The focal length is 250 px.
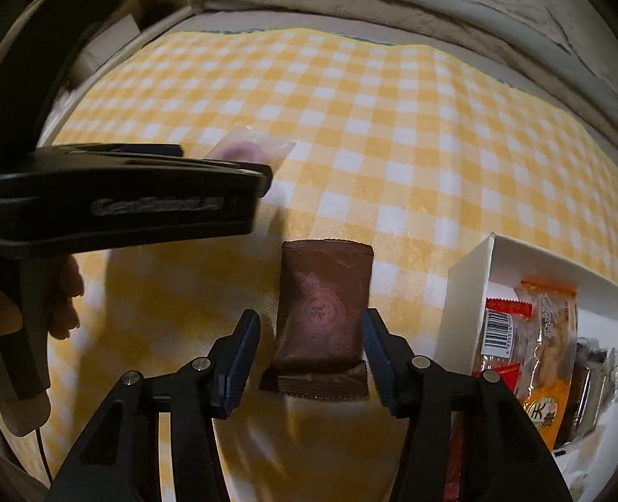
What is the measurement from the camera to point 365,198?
153 mm

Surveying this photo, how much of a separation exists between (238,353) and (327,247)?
0.256 feet

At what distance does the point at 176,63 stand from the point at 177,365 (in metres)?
0.35

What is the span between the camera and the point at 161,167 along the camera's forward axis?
0.214 feet

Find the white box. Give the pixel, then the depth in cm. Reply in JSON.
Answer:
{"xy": [468, 301], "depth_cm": 9.8}

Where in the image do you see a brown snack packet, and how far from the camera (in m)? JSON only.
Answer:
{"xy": [322, 309], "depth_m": 0.123}

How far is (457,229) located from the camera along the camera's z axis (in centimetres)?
13.9

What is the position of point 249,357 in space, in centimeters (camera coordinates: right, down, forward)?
(-2.4, 4.3, 9.2)

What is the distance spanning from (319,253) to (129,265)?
13.4cm

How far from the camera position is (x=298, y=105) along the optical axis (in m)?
0.18

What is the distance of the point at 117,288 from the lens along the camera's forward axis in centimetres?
13.9

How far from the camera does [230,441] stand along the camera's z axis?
0.350 feet

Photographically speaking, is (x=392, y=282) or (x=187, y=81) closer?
(x=392, y=282)

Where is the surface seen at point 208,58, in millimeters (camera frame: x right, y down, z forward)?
(-126, -243, 225)

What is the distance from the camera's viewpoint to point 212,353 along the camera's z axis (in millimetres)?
83

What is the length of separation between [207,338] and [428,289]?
129 mm

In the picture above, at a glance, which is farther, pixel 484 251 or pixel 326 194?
pixel 326 194

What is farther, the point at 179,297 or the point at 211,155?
the point at 211,155

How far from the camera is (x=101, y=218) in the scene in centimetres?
5.6
